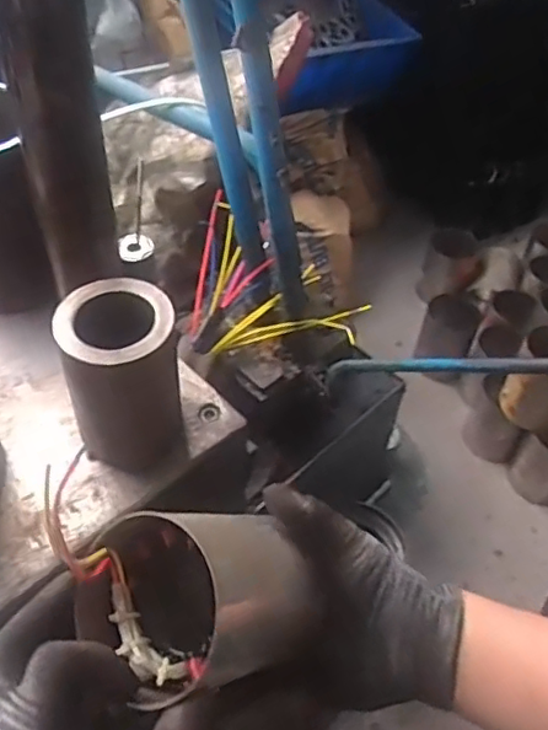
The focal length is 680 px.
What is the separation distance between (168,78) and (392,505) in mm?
702

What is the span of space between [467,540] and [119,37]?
90.0 cm

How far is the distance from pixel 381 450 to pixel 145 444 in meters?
0.60

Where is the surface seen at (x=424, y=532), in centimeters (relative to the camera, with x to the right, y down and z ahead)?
(22.1, 24.5, 104.2)

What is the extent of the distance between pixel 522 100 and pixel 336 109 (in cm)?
44.0

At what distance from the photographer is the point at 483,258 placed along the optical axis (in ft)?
4.25

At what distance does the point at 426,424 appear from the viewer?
112.4 cm

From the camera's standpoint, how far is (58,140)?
1.617 feet

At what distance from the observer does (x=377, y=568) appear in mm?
437

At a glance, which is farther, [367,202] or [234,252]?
[367,202]

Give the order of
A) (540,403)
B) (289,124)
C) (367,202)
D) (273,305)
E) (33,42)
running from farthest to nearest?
(367,202) → (289,124) → (540,403) → (273,305) → (33,42)

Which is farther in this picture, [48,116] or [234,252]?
[234,252]

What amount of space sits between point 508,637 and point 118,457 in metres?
0.31

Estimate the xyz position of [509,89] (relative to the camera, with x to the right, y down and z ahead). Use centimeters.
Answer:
(47.0, -55.2, 133.9)

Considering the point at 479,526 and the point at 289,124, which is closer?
the point at 479,526

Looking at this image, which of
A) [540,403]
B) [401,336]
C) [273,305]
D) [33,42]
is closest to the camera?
[33,42]

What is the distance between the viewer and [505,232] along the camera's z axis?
1476 mm

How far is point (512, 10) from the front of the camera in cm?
126.9

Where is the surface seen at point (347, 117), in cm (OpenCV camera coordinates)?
(14.6, -49.6, 133.4)

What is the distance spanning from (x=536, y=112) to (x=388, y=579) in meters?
1.29

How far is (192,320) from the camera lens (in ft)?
2.56

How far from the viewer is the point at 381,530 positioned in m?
0.87

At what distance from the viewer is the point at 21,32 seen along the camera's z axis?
0.43 metres
